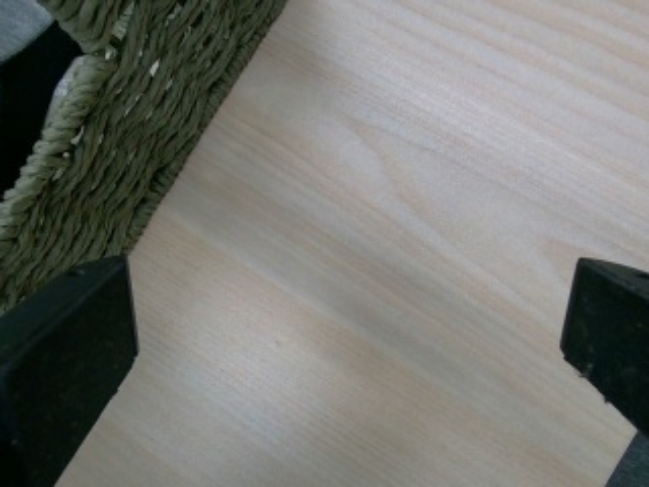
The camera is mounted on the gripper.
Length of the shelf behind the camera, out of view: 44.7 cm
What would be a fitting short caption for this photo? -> Open gripper beside a woven basket
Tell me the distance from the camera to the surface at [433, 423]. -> 16.1 centimeters
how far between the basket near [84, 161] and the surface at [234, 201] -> 6.2 centimeters
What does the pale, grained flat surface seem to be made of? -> Wood or wood laminate
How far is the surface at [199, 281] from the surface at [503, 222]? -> 11.7 centimeters
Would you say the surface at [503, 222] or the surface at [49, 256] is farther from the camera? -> The surface at [503, 222]
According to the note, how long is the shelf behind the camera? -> The shelf behind the camera is 44.7 cm long.
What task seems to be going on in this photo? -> Gripper held open over a table
